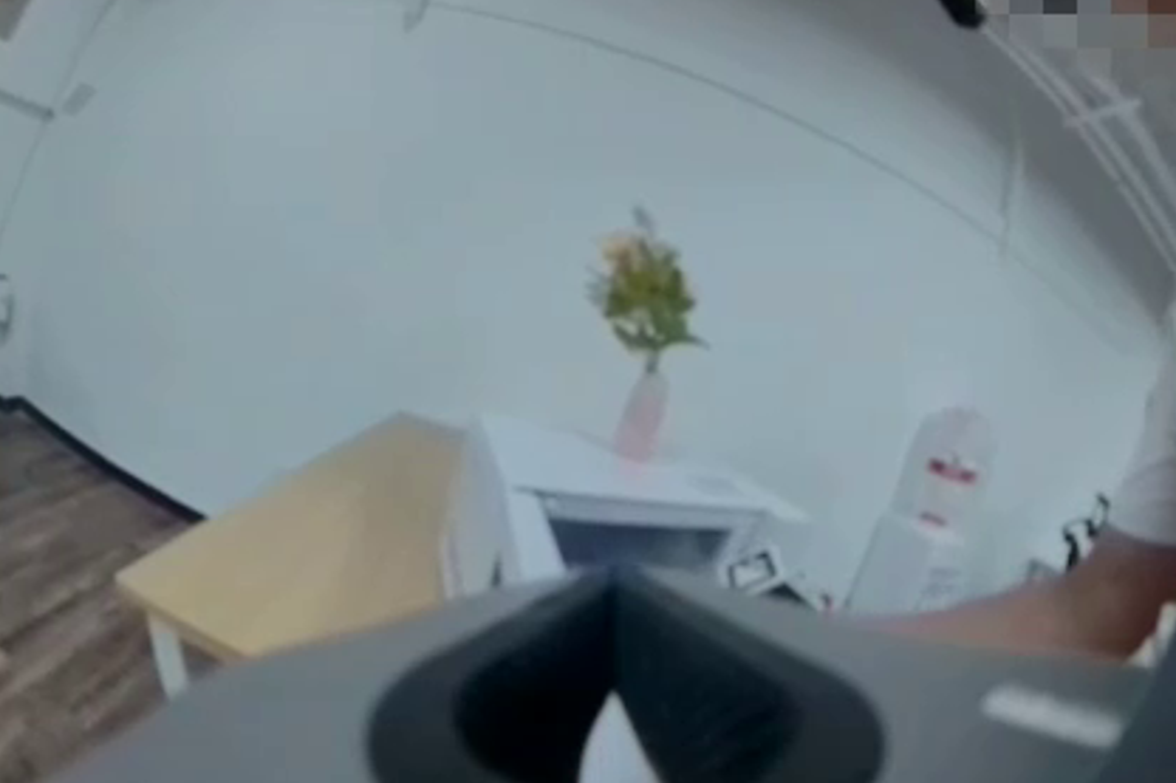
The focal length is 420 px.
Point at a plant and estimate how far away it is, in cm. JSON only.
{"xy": [643, 298], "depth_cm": 54.8}
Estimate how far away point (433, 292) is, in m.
1.26
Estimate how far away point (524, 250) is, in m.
1.28
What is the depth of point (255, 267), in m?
1.18
